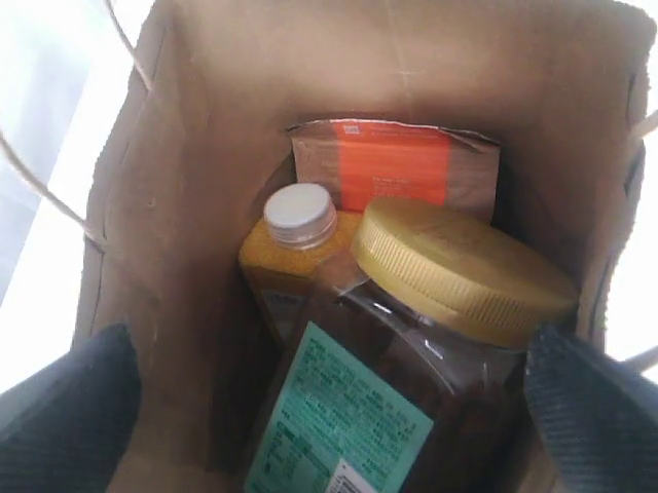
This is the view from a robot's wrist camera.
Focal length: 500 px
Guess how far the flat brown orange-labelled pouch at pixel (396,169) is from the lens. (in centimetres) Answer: 31.2cm
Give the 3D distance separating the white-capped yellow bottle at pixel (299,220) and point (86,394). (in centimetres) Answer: 20.9cm
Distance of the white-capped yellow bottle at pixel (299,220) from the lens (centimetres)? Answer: 29.9cm
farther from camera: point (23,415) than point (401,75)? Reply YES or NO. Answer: NO
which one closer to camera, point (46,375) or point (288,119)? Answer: Point (46,375)
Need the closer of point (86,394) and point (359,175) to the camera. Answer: Point (86,394)
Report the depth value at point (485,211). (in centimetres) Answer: 31.0cm
